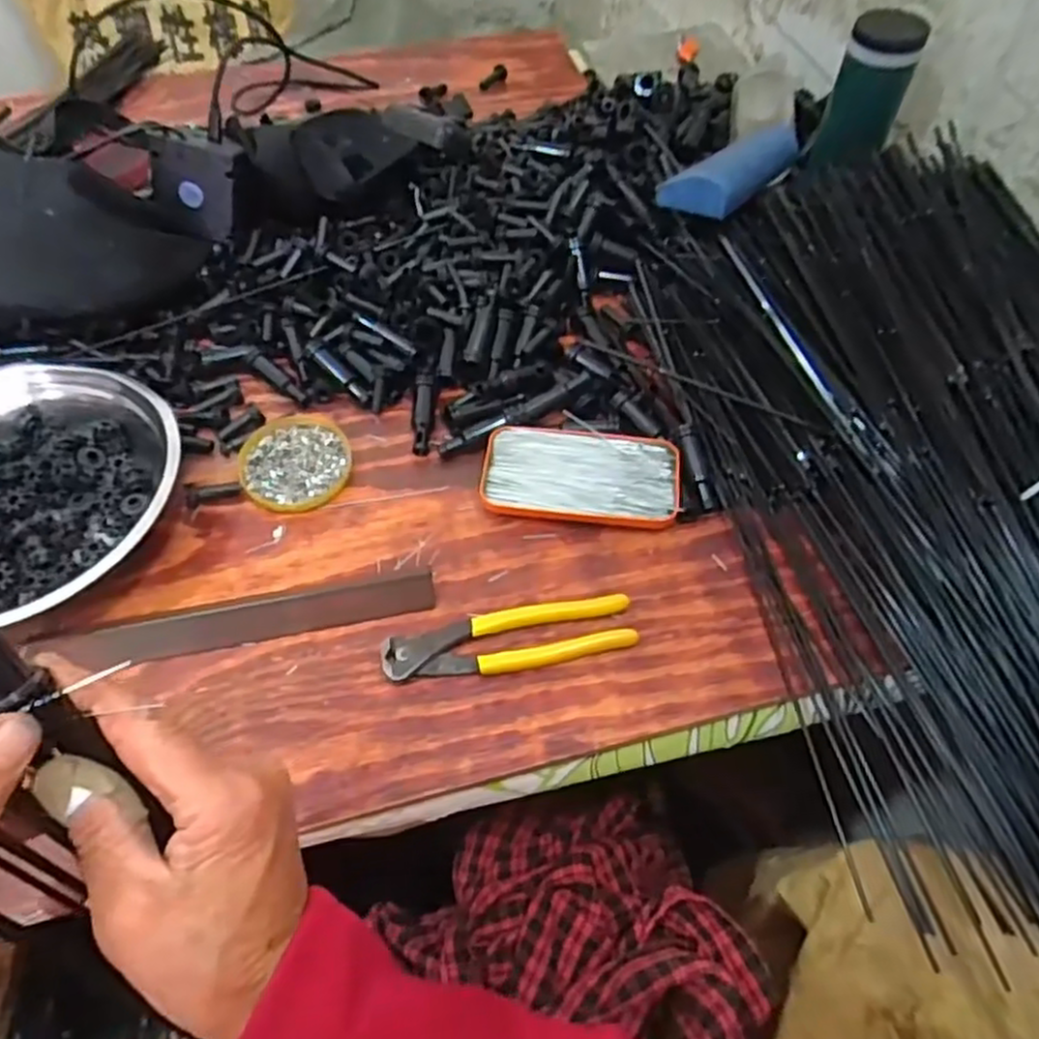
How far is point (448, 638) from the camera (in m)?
0.479
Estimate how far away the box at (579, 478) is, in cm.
55.4
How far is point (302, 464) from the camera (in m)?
0.569
